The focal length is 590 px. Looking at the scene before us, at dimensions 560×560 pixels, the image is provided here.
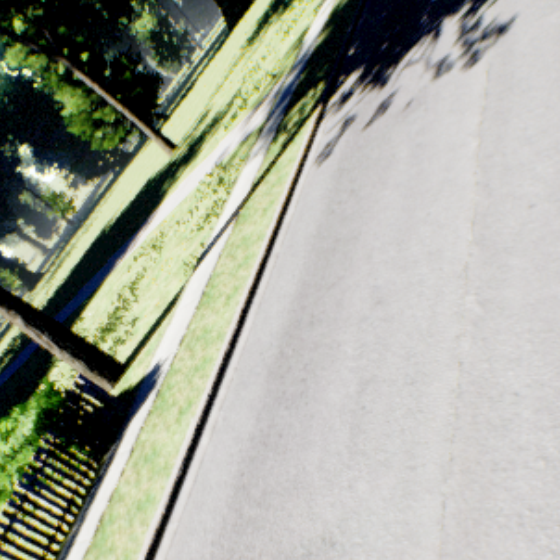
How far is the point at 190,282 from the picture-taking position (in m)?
14.3

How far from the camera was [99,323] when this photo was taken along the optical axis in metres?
21.0

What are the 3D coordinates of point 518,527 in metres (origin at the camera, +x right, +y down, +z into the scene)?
(1.54, 1.64, 3.93)

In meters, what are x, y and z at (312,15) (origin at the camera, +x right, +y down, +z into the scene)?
(1.08, -10.53, 26.54)

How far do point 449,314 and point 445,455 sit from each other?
1.64 m

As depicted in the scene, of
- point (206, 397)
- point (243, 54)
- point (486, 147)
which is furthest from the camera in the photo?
point (243, 54)

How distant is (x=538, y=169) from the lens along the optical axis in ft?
21.6

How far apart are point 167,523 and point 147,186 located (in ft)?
110

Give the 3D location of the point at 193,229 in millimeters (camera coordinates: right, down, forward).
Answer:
(-2727, -1484, 18461)

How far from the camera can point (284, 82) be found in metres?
21.2

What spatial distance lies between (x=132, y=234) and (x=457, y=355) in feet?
85.1

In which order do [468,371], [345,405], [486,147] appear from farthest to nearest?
[486,147]
[345,405]
[468,371]

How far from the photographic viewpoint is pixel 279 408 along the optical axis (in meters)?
7.29

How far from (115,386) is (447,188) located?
9329 millimetres

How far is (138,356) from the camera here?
14.1m

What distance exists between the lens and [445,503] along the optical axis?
4.47 meters

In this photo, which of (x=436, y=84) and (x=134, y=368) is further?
(x=134, y=368)

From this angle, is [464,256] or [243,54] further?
[243,54]

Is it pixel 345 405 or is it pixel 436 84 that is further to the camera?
pixel 436 84

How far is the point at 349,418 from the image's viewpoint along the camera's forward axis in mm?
6082

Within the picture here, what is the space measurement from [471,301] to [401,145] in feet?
14.8

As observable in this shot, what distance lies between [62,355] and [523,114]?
10.6 m

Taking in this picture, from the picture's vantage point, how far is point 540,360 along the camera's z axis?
15.7 ft
